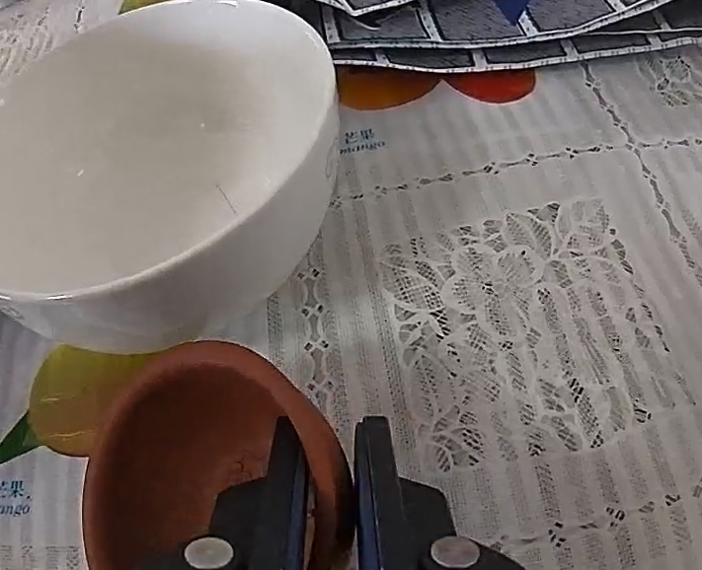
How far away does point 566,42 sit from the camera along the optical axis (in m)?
0.225

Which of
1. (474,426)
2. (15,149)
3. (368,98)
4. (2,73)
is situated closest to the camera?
(474,426)

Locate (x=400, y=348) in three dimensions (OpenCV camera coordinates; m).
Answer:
(0.014, 0.018, 0.170)

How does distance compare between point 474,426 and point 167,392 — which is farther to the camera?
point 474,426

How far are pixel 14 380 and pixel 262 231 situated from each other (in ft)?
0.373

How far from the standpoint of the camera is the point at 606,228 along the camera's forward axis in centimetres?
18.4

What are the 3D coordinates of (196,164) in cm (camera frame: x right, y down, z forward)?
(-5.2, -4.1, 20.0)

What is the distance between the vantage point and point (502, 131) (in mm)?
214

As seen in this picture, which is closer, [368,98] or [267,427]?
[267,427]

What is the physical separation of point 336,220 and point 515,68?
9.8cm

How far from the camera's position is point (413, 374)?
0.165m

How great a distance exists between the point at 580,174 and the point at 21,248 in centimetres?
18.2

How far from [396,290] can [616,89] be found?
0.131 m

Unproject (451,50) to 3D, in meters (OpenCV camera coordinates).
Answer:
(0.041, -0.093, 0.228)

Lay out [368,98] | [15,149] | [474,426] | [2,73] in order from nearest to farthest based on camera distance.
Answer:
[474,426]
[15,149]
[368,98]
[2,73]

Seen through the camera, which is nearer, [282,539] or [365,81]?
[282,539]

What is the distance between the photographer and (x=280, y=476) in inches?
3.75

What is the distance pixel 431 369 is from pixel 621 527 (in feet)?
0.219

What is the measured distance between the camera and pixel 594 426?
149 mm

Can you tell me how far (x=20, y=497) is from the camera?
0.154 meters

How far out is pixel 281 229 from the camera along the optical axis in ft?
0.454

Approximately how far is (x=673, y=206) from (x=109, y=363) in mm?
193

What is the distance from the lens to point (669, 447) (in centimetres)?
14.1
